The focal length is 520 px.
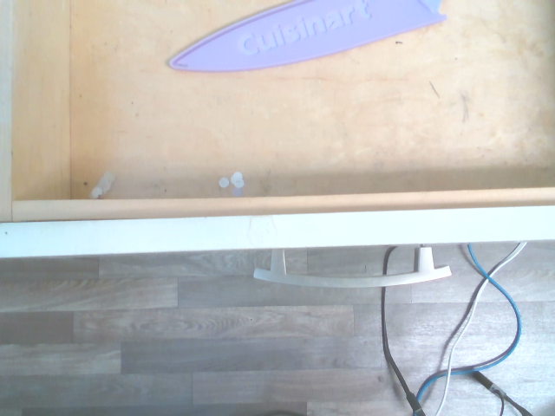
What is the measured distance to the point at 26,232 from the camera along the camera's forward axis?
30.7 cm

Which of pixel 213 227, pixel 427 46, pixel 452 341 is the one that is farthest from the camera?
pixel 452 341

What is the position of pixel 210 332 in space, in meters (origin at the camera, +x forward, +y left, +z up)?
(1.090, 0.141, -0.266)

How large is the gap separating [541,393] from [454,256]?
1.063 ft

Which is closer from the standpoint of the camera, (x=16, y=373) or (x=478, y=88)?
(x=478, y=88)

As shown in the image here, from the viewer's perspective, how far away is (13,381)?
1087mm

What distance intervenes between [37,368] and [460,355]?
0.867 m

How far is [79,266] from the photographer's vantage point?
1.100 meters

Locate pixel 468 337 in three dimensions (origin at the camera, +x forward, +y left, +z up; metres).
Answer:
(1.088, -0.390, -0.274)

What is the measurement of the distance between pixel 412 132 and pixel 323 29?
108 millimetres

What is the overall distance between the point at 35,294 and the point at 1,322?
90 millimetres

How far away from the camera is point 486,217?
0.309 m

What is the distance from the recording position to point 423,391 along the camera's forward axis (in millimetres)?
1079

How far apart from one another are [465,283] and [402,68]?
2.566ft

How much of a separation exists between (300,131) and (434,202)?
13.8 cm

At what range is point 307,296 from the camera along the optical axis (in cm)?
109.4

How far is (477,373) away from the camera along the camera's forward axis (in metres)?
1.075

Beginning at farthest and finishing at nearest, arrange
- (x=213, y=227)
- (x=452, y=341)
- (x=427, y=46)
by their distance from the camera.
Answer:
(x=452, y=341), (x=427, y=46), (x=213, y=227)

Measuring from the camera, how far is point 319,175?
41.3 centimetres

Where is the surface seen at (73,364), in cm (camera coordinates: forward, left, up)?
(108.8, 42.1, -32.9)

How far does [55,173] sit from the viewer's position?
1.257 feet

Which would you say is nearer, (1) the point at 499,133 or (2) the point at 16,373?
(1) the point at 499,133

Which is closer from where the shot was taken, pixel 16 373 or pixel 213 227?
pixel 213 227
